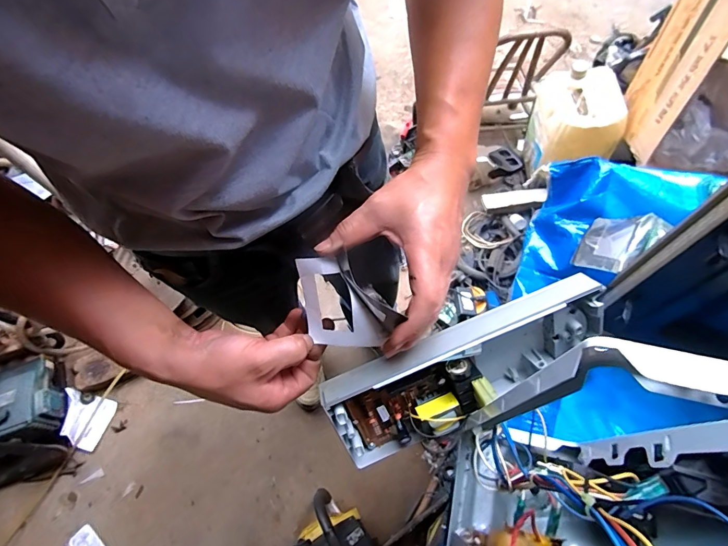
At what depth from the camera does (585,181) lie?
430mm

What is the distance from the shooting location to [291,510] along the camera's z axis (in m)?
1.075

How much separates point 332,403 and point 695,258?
285 millimetres

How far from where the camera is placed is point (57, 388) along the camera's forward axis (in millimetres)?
1168

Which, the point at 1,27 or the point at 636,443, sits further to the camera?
the point at 636,443

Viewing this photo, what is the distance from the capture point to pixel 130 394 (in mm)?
1217

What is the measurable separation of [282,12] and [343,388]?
0.274 m

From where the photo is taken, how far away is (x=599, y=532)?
0.310 m

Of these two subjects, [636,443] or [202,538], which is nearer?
[636,443]

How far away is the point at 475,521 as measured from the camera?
319 mm

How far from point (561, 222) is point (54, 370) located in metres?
1.419

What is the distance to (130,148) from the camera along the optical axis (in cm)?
24.5

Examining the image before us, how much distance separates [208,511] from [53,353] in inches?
26.24

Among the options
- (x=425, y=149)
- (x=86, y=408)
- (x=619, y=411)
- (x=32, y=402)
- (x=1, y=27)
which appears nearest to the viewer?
(x=1, y=27)

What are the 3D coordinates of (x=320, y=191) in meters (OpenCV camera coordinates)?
(-0.041, -0.077, 0.368)

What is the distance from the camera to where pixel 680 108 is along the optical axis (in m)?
0.899

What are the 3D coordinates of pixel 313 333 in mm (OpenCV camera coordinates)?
(-45, 55, 350)

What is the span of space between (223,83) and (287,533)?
1.168m

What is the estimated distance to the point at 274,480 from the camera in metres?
1.111

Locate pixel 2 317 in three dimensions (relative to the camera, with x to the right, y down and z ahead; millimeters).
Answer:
(-984, 121, 1078)

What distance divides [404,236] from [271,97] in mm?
140

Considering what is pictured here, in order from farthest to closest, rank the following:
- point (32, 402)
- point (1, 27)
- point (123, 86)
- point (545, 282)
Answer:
point (32, 402) → point (545, 282) → point (123, 86) → point (1, 27)

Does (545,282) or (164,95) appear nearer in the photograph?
(164,95)
